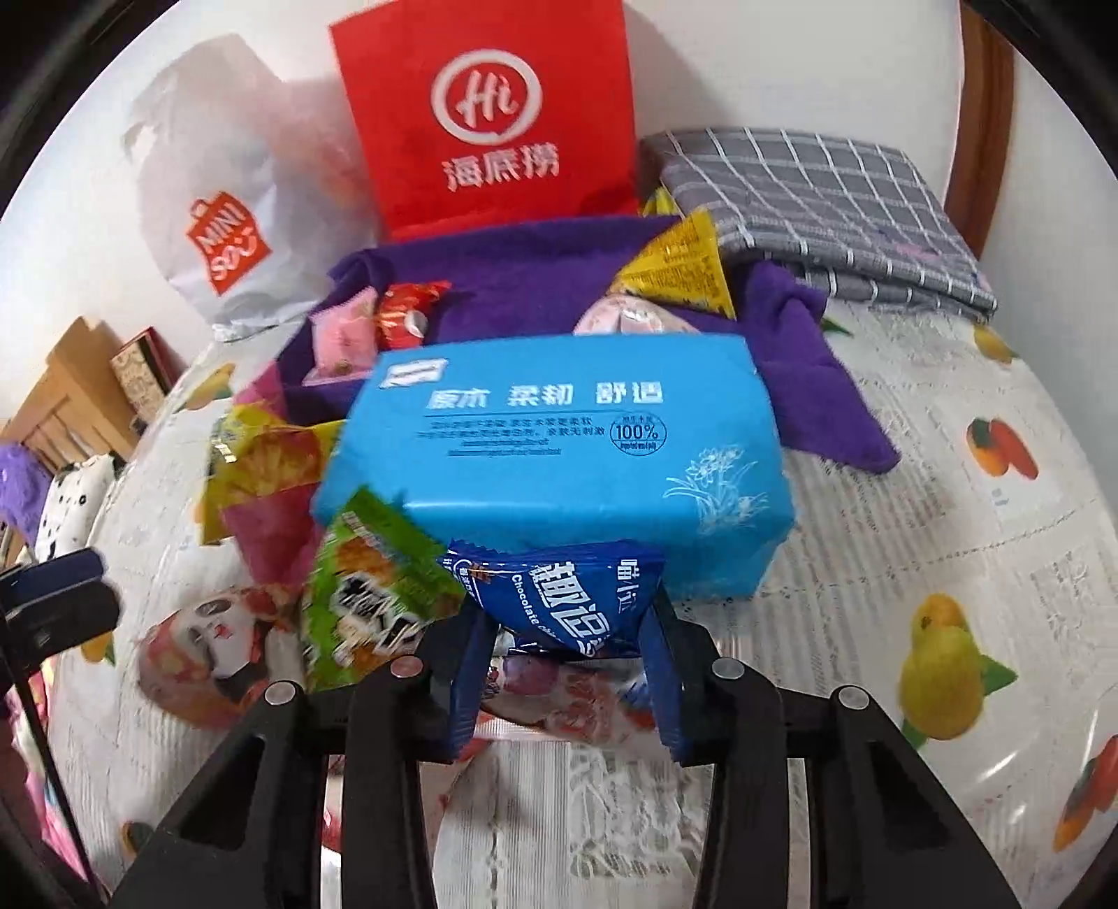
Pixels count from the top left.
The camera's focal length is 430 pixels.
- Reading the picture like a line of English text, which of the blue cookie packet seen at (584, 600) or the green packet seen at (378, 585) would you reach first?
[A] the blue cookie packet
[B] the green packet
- B
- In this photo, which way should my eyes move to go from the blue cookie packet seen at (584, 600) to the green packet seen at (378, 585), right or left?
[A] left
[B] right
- A
